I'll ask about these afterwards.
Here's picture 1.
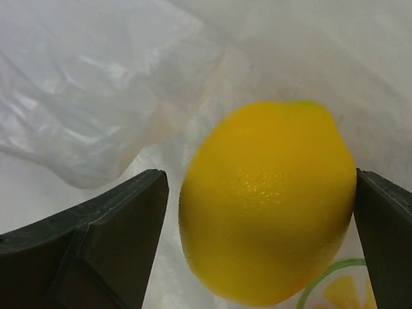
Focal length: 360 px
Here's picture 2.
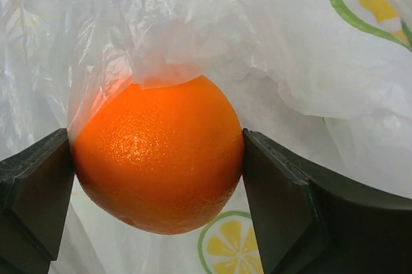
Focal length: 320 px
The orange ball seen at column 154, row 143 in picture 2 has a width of 6.6 centimetres.
